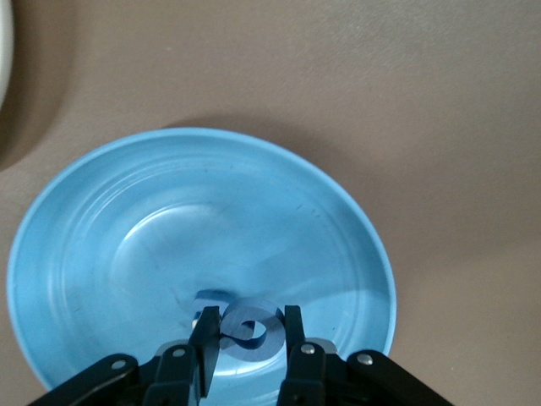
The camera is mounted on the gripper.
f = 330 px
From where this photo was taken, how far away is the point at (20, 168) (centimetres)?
Around 17.4 cm
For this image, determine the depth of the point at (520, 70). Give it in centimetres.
Around 15.6 cm
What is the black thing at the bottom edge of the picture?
It is a gripper with jointed black fingers.
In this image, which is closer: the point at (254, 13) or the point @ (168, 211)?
The point at (254, 13)
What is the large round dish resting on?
A tan or beige surface
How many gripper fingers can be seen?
Two gripper fingers can be seen.
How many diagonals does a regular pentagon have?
A regular pentagon has five diagonals.
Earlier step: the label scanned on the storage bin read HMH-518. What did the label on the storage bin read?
The label on the storage bin read HMH-518.
